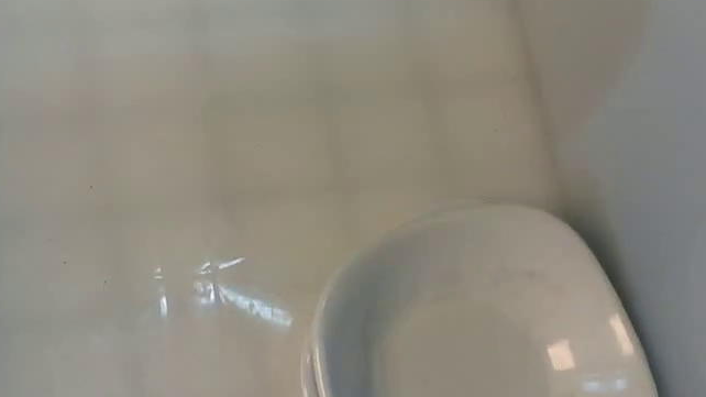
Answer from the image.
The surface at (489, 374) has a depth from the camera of 39.6 centimetres.
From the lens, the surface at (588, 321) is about 39.8 centimetres away.
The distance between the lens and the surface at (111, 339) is 36.8 centimetres.
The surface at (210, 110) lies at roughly 40.9 centimetres from the camera.
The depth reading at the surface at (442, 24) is 45.1 centimetres.
